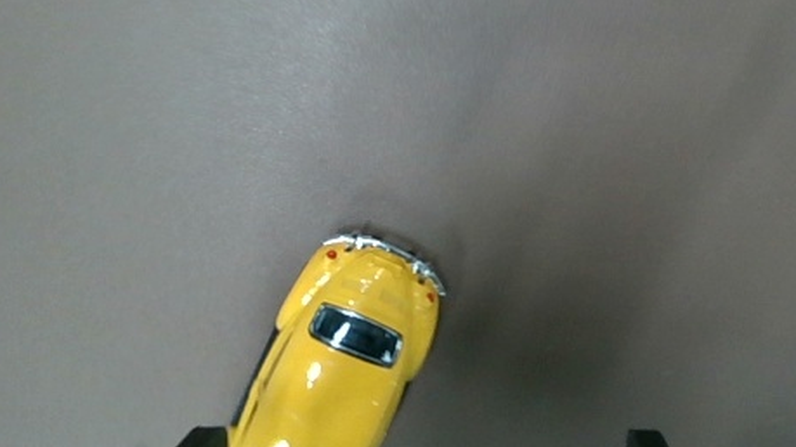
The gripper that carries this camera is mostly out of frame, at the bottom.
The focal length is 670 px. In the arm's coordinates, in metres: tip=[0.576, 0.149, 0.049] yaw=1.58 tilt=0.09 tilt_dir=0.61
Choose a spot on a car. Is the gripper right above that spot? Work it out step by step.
Car: pixel (333, 395)
Where the gripper would land: (431, 352)
Error right in the image ≈ -0.026 m
Error up in the image ≈ 0.003 m
Image right, in the arm's axes = (cos(yaw), sin(yaw)) = (cos(1.58), sin(1.58)) = (-0.009, 1.000)
Image up, in the arm's axes = (-sin(yaw), cos(yaw)) = (-1.000, -0.009)
Move = error right × image right + error up × image up = -0.026 × (-0.009, 1.000) + 0.003 × (-1.000, -0.009) = (-0.003, -0.026) m
New position = tip + move = (0.576, 0.149) + (-0.003, -0.026) = (0.573, 0.123) m
Distance to move = √((-0.003)² + (-0.026)²) = 0.026 m
Lined up (within 0.02 m)? 0.026 ≥ 0.02, so no
